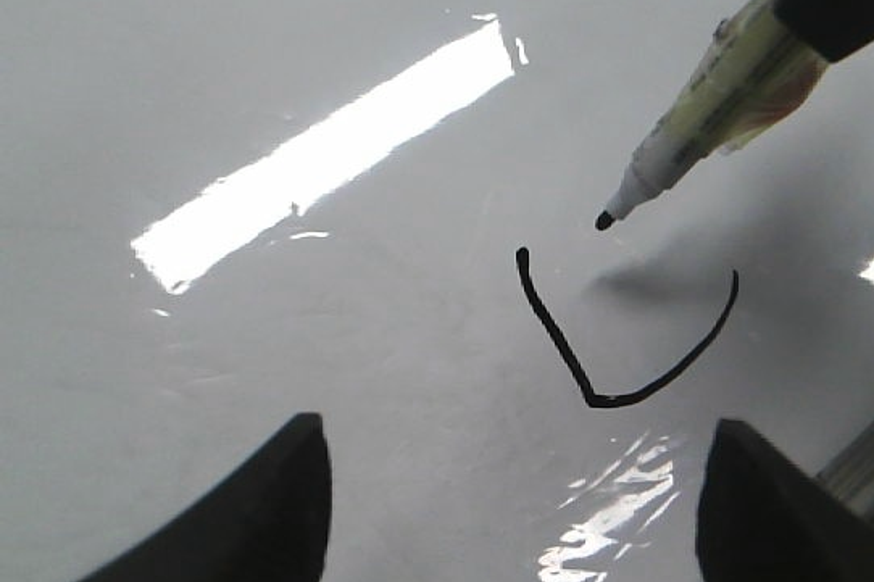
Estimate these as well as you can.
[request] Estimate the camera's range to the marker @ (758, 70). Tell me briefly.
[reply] Maybe 18.8 cm.
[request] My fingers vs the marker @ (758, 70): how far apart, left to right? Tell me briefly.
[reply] Best guess: 5.9 cm to the right.
